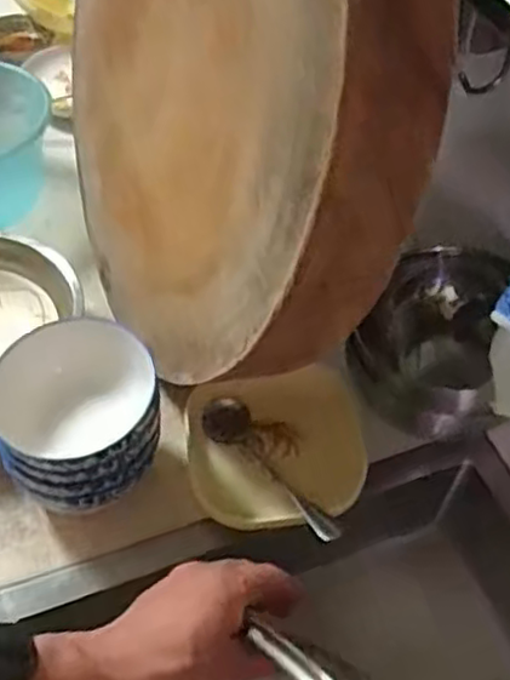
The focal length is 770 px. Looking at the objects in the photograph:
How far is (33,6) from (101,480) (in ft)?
2.78

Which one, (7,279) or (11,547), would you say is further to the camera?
(7,279)

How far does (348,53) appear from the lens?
0.36 meters

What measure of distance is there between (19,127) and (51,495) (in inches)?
21.77

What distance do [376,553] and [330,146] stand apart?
496 mm

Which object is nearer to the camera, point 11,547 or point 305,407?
point 11,547

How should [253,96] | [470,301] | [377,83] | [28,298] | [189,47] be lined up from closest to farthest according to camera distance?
[377,83] → [253,96] → [189,47] → [470,301] → [28,298]

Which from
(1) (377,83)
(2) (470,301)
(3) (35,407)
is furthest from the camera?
(2) (470,301)

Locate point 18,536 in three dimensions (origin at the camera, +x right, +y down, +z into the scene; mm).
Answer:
(-180, 148, 611)

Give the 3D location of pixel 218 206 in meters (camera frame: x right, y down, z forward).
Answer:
(-0.024, -0.091, 0.518)

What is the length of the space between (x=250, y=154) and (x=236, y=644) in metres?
0.29

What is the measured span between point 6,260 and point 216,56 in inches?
13.59

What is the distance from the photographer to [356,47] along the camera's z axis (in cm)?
36.0

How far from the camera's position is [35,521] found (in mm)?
615

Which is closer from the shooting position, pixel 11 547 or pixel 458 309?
pixel 11 547

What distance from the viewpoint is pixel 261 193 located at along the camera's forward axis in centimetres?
45.4

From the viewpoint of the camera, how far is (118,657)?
43.2cm

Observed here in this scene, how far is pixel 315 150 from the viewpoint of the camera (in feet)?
1.29

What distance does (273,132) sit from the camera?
1.427 feet

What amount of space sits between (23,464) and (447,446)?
345mm

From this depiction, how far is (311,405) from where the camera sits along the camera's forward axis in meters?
0.67

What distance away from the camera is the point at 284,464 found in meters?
0.65

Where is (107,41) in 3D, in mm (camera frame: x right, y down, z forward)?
(-140, -283, 713)
